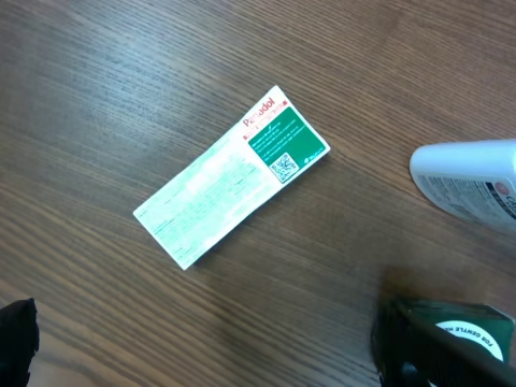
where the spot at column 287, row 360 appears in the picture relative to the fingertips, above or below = below
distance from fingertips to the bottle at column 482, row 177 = 15.2 cm
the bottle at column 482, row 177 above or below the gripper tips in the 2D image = above
